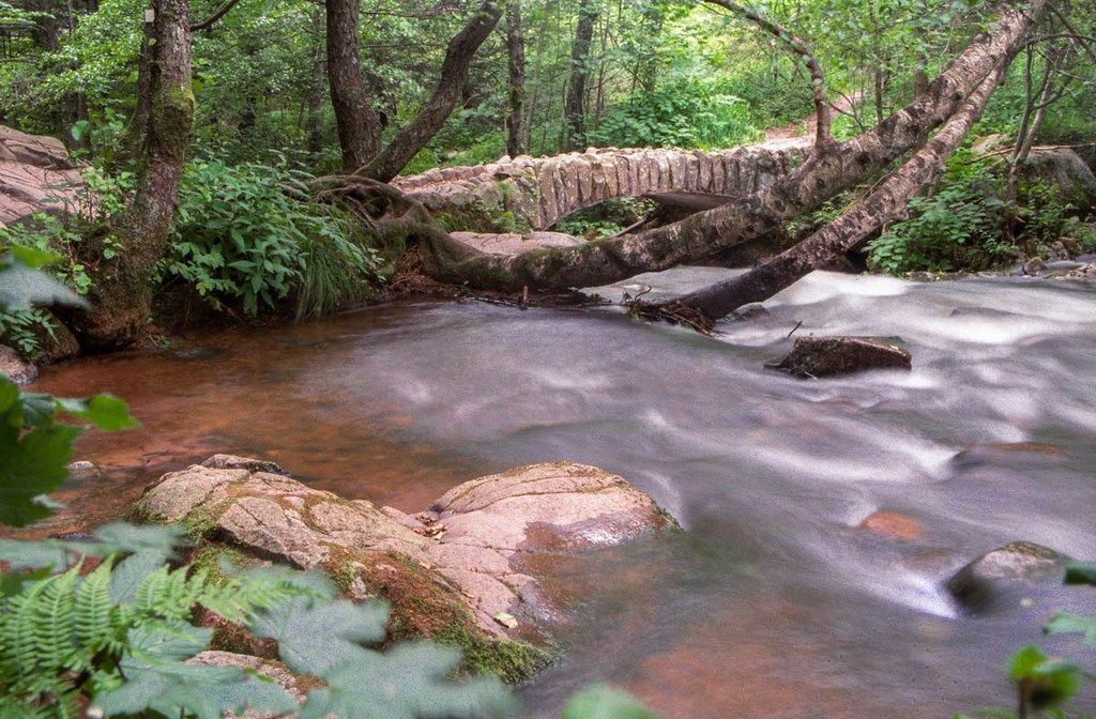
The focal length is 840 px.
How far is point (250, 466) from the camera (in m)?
3.354
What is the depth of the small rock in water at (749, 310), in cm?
855.5
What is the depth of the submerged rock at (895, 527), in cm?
364.1
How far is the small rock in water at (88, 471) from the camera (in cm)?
374.6
